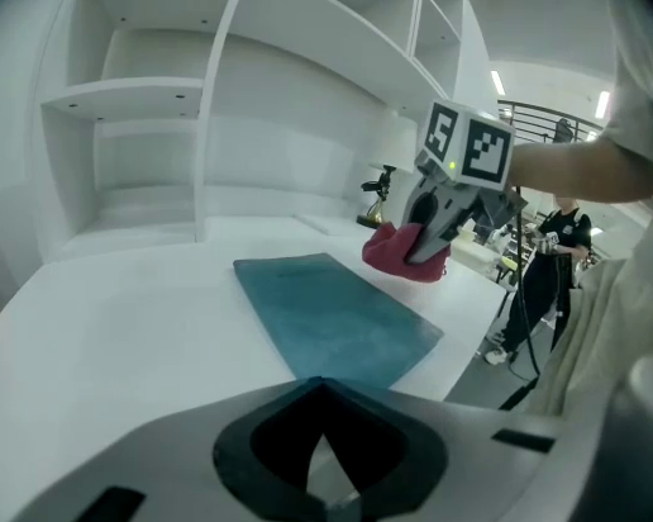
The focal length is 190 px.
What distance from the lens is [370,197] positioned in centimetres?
80.4

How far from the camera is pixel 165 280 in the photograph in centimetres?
17.6

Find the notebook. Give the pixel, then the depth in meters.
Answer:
(333, 316), 0.176 meters

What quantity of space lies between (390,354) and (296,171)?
0.61 metres

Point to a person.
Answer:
[554, 260]

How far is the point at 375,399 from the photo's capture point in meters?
0.07

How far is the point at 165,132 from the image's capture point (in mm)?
342

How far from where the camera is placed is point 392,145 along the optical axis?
563 mm

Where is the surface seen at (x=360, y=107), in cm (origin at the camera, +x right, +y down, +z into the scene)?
(12.8, -58.1, 62.3)

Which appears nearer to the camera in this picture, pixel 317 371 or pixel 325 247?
pixel 317 371

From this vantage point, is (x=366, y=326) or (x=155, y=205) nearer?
(x=366, y=326)

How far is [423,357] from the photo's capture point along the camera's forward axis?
151mm

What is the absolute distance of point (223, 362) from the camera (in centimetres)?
11.0

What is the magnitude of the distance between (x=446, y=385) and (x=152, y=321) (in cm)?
25.6

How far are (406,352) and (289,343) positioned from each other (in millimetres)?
103

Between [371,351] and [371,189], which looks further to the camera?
[371,189]

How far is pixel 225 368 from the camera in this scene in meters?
0.11

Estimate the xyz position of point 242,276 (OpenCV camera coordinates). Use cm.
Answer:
(-9.6, 1.7, 20.5)

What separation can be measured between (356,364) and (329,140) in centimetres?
70.2
